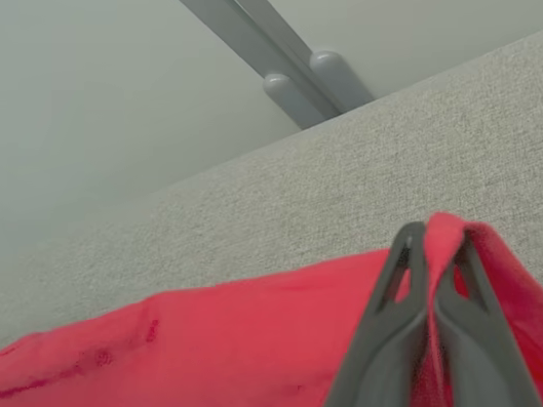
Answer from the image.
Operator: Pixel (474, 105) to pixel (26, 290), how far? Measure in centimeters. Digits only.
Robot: 34.9
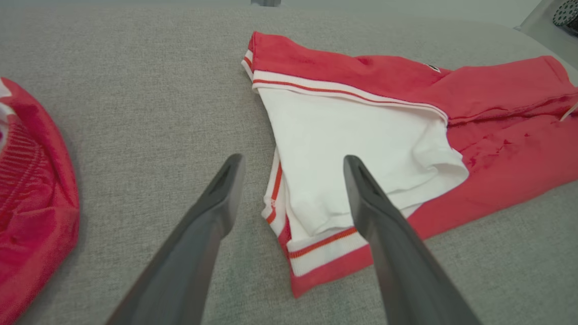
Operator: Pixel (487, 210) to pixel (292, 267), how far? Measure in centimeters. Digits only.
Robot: 15.8
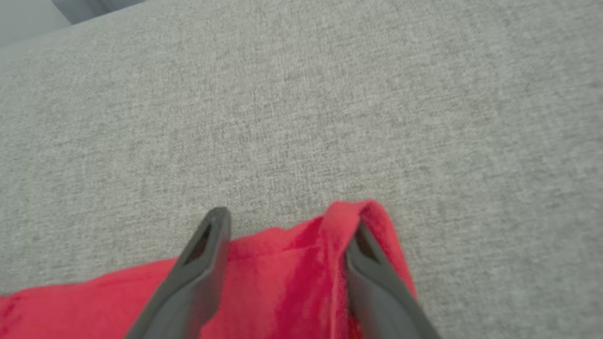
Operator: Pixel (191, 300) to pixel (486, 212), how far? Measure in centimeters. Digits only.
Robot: 8.4
